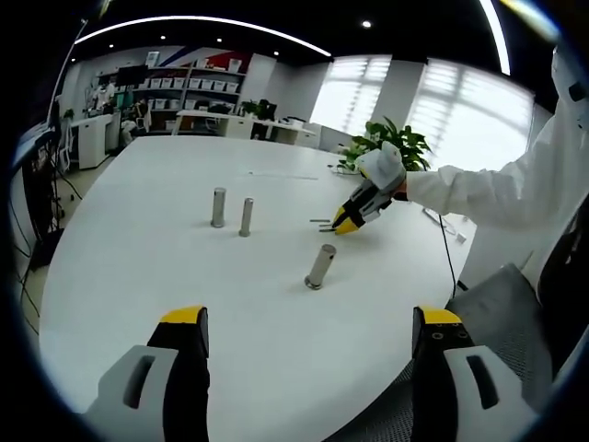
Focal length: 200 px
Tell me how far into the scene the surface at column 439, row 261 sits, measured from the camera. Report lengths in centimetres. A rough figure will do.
about 44 centimetres
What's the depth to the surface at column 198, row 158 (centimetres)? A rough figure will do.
about 55 centimetres
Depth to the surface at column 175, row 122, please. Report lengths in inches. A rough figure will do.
about 136 inches
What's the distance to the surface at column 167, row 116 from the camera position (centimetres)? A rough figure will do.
about 328 centimetres
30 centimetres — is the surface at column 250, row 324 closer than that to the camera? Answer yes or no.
yes
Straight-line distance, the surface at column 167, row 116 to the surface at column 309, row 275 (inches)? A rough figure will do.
about 208 inches
